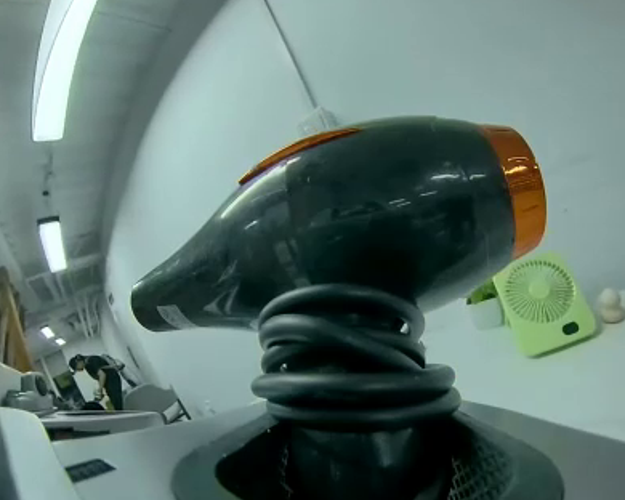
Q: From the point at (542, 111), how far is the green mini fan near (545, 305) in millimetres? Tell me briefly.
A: approx 377 mm
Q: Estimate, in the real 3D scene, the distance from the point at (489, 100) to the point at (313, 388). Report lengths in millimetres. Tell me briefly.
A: Around 574 mm.
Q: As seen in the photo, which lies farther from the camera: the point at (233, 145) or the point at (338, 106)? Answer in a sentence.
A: That's the point at (233, 145).
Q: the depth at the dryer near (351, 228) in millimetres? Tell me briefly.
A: Estimated at 78 mm.
